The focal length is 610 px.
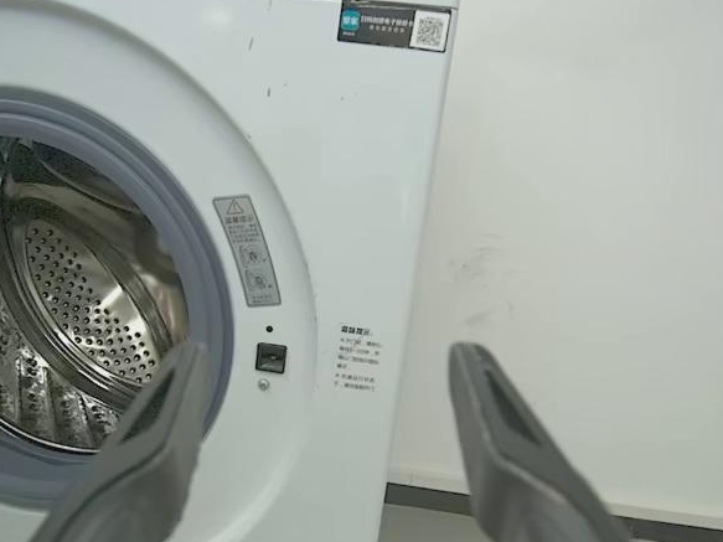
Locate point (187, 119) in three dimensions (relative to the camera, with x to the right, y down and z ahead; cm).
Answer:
(-11.9, -10.3, 42.2)

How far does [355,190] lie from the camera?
1.338 feet

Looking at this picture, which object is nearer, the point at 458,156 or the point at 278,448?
the point at 278,448

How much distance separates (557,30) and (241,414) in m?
0.759

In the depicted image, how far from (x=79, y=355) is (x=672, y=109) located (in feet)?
3.084

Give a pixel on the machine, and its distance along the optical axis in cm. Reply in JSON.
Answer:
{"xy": [297, 197], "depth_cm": 41.1}

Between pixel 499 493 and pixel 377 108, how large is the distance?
338mm

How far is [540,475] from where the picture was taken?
8.3 centimetres

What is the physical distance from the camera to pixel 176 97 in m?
0.419

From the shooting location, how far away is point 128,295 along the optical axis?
84.2 centimetres

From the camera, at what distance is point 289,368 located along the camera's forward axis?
453mm

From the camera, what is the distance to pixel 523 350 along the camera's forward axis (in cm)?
104.5

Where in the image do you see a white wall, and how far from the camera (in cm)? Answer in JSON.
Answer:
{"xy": [644, 197], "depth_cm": 98.5}

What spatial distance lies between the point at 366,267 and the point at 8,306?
24.46 inches

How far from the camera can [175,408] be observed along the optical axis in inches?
3.62

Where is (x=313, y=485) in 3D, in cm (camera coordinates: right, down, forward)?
(-3.7, 16.4, 45.5)

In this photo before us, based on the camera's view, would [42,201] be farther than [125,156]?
Yes

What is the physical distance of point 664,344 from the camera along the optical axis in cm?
103.4

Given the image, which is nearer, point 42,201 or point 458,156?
point 42,201
